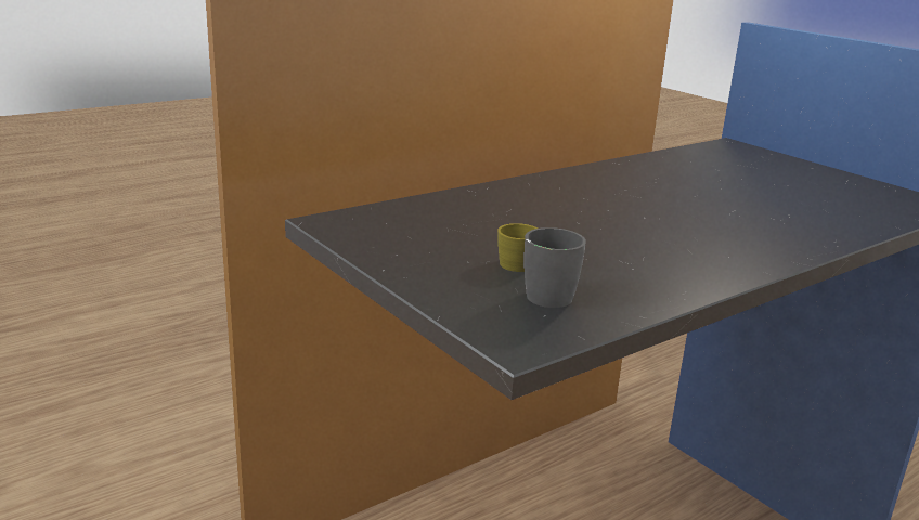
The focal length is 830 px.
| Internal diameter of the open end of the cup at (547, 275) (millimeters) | 65 |
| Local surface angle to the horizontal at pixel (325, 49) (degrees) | 90 |
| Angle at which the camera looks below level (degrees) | 23 |
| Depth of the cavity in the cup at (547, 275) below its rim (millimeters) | 72 |
